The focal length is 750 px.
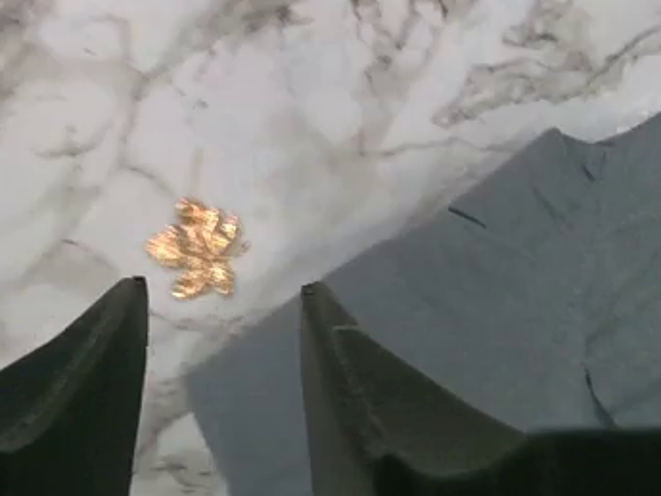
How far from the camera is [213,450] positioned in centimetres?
29.6

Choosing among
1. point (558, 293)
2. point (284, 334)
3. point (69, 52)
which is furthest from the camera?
point (69, 52)

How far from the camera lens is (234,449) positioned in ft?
0.934

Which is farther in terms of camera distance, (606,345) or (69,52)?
(69,52)

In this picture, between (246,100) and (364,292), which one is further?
(246,100)

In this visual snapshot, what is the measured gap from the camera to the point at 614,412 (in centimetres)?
28.5

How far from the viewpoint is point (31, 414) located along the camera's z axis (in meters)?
0.080

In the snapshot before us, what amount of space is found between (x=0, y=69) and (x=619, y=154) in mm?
258

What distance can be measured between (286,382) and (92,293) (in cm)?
9.4

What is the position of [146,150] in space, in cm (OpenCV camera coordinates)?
(-7.8, -4.2, 31.2)

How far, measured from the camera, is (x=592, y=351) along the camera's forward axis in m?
0.285

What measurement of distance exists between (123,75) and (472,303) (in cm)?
17.2

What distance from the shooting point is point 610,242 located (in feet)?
0.895

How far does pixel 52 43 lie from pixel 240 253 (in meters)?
0.127

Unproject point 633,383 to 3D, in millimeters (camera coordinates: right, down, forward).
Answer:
(108, 49, 285)

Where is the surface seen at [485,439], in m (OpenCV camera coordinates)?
(0.015, 0.018, 0.076)

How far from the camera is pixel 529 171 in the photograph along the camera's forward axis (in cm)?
28.1

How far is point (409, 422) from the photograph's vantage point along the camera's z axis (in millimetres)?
81

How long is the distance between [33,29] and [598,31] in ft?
0.779

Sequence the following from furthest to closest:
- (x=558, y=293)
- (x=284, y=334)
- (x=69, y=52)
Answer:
(x=69, y=52), (x=284, y=334), (x=558, y=293)

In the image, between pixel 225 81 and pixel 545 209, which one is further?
pixel 225 81

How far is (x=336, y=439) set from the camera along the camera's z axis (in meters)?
0.088

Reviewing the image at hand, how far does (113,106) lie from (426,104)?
5.19 inches
